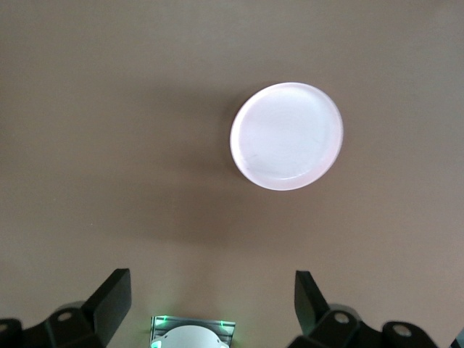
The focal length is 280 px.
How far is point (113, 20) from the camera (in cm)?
40.5
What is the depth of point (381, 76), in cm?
45.0
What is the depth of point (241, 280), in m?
0.607
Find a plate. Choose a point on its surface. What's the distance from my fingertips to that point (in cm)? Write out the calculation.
Where the fingertips would meet: pixel (215, 277), depth ≈ 16.4 cm
Plate: pixel (287, 130), depth ≈ 47.8 cm
Ahead = object depth - fingertip depth = 47.8 - 16.4 = 31.4 cm
Right of the fingertips ≈ 10.2 cm
Down from the fingertips ≈ -13.5 cm
Distance = √(ahead² + right² + down²) = √(31.4² + 10.2² + (-13.5)²) = 35.7 cm
